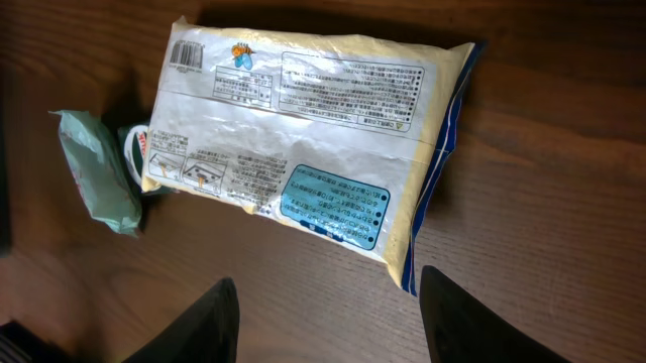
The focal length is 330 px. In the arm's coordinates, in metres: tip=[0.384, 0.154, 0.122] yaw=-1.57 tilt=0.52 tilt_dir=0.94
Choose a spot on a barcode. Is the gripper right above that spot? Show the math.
Barcode: pixel (187, 54)
Going straight down, the gripper lands at: (385, 231)
Gap right in the picture ~ -0.124 m
Gap up in the picture ~ 0.097 m
Picture right, in the arm's axes = (cos(yaw), sin(yaw)) = (cos(-1.57), sin(-1.57)) = (0.001, -1.000)
Picture up, in the arm's axes = (-sin(yaw), cos(yaw)) = (1.000, 0.001)
Move = gap right * picture right + gap up * picture up = -0.124 * (0.001, -1.000) + 0.097 * (1.000, 0.001) = (0.097, 0.124) m
New position = tip + move = (0.384, 0.154) + (0.097, 0.124) = (0.481, 0.278) m
Length of the move = sqrt(0.097**2 + 0.124**2) = 0.157 m
Lined up (within 0.02 m)? 0.157 >= 0.02, so no
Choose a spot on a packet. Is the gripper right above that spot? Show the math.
Packet: pixel (304, 120)
Going straight down, the gripper lands at: (385, 231)
Gap right in the picture ~ -0.051 m
Gap up in the picture ~ 0.057 m
Picture right, in the arm's axes = (cos(yaw), sin(yaw)) = (cos(-1.57), sin(-1.57)) = (0.001, -1.000)
Picture up, in the arm's axes = (-sin(yaw), cos(yaw)) = (1.000, 0.001)
Move = gap right * picture right + gap up * picture up = -0.051 * (0.001, -1.000) + 0.057 * (1.000, 0.001) = (0.057, 0.051) m
New position = tip + move = (0.384, 0.154) + (0.057, 0.051) = (0.441, 0.205) m
Length of the move = sqrt(0.057**2 + 0.051**2) = 0.076 m
Lined up (within 0.02 m)? 0.076 >= 0.02, so no
